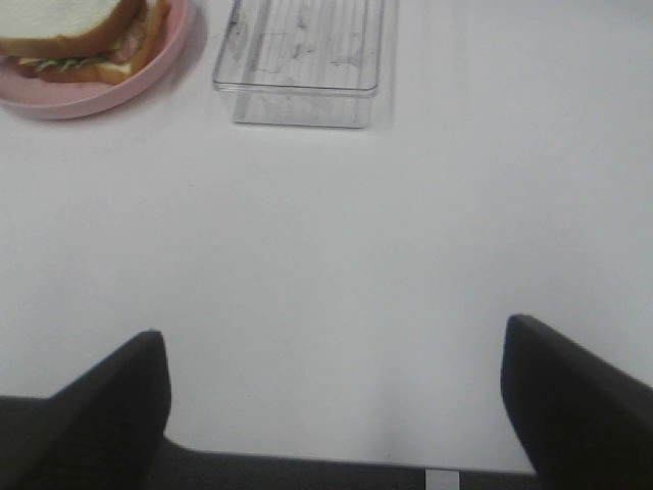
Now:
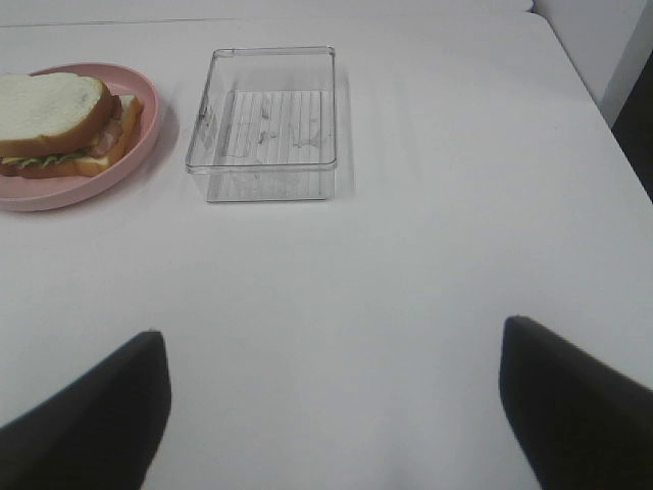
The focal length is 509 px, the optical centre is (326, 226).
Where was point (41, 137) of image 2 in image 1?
[59, 37]
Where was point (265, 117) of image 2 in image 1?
[302, 28]
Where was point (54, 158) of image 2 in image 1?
[74, 62]
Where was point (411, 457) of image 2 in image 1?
[427, 412]
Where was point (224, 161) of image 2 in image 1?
[254, 77]
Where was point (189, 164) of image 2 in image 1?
[216, 80]
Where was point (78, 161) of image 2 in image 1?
[99, 67]
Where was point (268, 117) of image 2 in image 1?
[306, 28]
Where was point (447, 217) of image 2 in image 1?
[493, 159]
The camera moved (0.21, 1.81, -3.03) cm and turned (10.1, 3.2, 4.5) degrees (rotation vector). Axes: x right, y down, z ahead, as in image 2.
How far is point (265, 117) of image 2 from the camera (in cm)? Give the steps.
Match in image 1: (302, 28)
Lens distortion: small
With the camera's turn undone = (302, 28) rotated by (-10.1, -3.2, -4.5) degrees = (264, 128)
Shift in y = 128 - 117 = 11 px
Pixels from centre = 128 - 226 = -98 px
Depth = (focal length · move down - pixels from centre · move ahead) / shift = (509 · 1.81 - (-98) · (-3.03)) / 11 = (921.29 - 296.94) / 11 = 624.35 / 11 = 56.8 cm
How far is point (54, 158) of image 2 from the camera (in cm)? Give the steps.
Match in image 1: (74, 62)
Lens distortion: small
With the camera's turn undone = (74, 62) rotated by (-10.1, -3.2, -4.5) degrees = (39, 174)
Shift in y = 174 - 158 = 16 px
Pixels from centre = 174 - 226 = -52 px
Depth = (focal length · move down - pixels from centre · move ahead) / shift = (509 · 1.81 - (-52) · (-3.03)) / 16 = (921.29 - 157.56) / 16 = 763.73 / 16 = 47.7 cm
